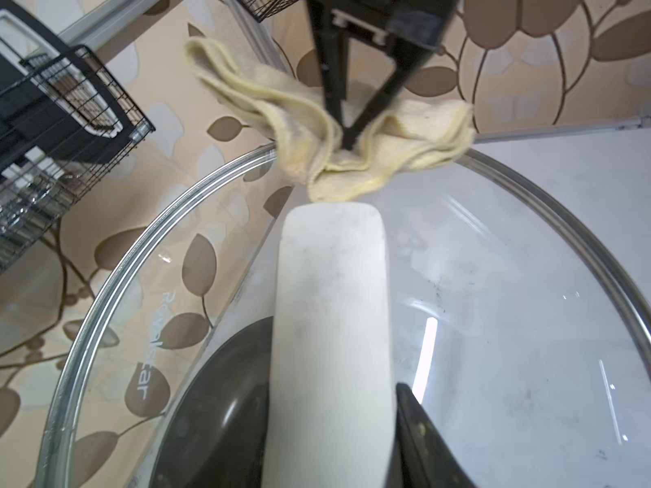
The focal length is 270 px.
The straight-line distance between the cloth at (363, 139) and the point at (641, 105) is 56.0 cm.
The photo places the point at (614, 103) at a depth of 43.1 cm.
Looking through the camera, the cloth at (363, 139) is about 16.0 cm away.
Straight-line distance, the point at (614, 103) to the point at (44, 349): 93.0 cm.
